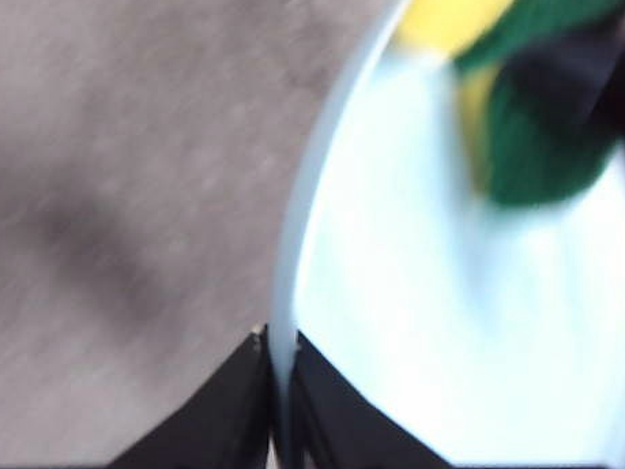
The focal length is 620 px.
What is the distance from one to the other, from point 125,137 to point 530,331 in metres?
0.20

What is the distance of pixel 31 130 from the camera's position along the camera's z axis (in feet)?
0.89

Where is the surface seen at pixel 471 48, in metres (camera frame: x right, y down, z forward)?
(0.042, -0.050, 0.167)

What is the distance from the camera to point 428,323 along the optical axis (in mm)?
168

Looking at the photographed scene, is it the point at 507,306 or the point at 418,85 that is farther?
the point at 507,306

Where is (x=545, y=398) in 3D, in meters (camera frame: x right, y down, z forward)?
(0.070, 0.049, 0.192)

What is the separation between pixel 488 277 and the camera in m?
0.18

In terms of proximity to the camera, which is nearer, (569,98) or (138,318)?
(569,98)

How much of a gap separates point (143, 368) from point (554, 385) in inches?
6.64

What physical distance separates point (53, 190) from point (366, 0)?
0.26 m

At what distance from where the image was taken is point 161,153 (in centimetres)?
30.4

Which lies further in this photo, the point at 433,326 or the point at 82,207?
the point at 82,207

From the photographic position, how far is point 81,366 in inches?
10.23

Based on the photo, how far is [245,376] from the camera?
0.11 m

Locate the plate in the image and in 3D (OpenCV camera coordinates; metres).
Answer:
(485, 345), at (0.049, 0.032, 0.180)

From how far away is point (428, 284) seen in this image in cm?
16.9

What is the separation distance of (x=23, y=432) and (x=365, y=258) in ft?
0.56

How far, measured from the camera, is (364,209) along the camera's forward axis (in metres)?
0.15
